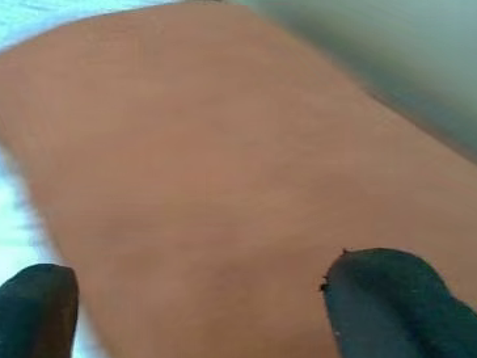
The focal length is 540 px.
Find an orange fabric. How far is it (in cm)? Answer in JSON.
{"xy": [203, 160], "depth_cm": 25.8}
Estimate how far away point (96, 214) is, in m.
0.258
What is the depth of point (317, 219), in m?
0.220
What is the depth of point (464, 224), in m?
0.213
